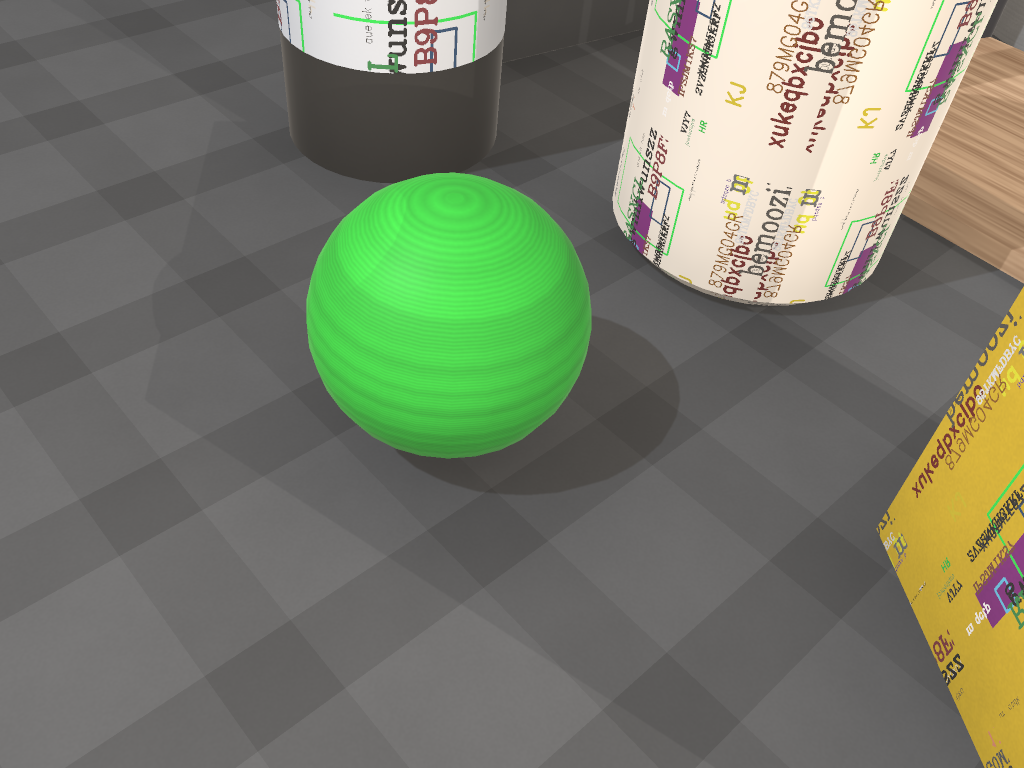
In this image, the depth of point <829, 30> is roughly 21.8 centimetres.
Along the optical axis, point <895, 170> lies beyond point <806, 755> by 6.7 centimetres.
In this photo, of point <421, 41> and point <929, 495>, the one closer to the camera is point <929, 495>.
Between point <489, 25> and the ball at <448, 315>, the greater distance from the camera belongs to point <489, 25>.
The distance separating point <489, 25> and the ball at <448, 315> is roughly 14.9 centimetres.
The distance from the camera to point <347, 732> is 18.0 centimetres.
